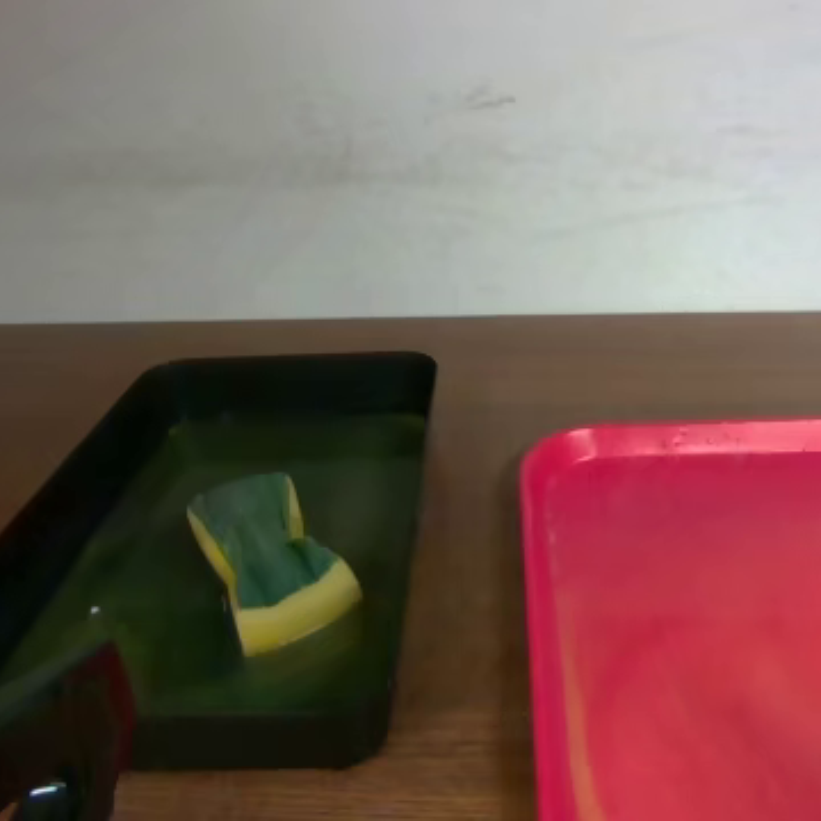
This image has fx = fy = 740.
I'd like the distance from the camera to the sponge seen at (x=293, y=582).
314 millimeters
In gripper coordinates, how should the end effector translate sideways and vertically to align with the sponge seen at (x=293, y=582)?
87 millimeters left, 131 millimeters down
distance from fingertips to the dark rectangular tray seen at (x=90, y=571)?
341 millimeters
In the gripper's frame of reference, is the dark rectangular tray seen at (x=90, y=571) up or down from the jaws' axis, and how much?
160 millimeters down
